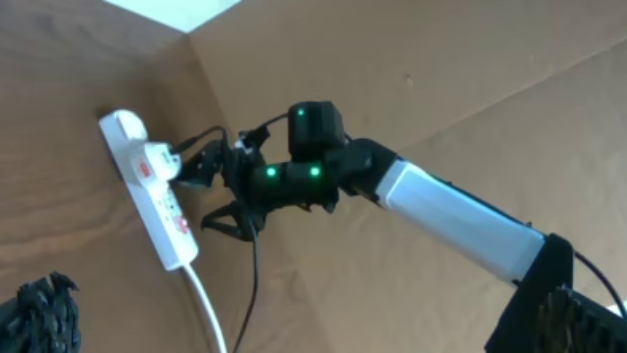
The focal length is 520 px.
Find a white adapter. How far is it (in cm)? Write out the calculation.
Position in the image: (148, 164)
Opposite edges: (124, 110), (193, 258)
Apparent span = √((193 − 124)² + (258 − 110)²) = 163 px
Physical span ≈ 20.5 cm
Distance = focal length × physical span ÷ apparent span = 520 × 20.5 ÷ 163 = 65.4 cm
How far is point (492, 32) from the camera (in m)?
0.924
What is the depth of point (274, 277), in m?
0.922
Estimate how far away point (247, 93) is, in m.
1.054
